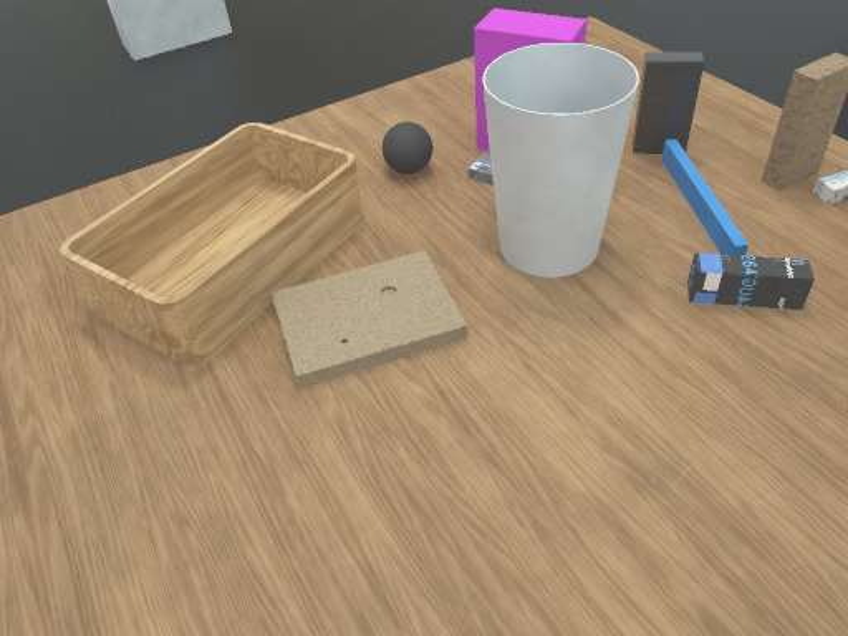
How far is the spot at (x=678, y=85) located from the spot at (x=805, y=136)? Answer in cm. 10.2 centimeters
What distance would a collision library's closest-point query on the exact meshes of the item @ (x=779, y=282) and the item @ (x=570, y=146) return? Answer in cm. 6.3 centimeters
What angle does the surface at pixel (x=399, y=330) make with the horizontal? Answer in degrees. 0°
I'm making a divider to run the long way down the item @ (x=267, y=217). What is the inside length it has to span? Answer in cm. 18.1 centimeters
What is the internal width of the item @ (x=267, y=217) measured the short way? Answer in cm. 10.6 centimeters
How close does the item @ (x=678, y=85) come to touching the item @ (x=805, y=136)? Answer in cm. 6.6 centimeters
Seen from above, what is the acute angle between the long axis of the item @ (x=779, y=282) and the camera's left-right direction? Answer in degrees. 10°
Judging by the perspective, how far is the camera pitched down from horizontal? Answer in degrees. 44°
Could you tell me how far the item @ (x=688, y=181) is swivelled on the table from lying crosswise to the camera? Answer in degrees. 84°
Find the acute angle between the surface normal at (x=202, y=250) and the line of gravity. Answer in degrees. 0°
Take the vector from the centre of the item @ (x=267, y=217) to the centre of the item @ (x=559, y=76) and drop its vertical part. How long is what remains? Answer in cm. 23.7 centimeters
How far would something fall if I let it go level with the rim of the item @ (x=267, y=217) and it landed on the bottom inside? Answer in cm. 5.1 centimeters
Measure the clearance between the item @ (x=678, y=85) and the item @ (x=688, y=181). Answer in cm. 0.7 centimeters
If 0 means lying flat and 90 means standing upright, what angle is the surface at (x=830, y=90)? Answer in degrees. 90°
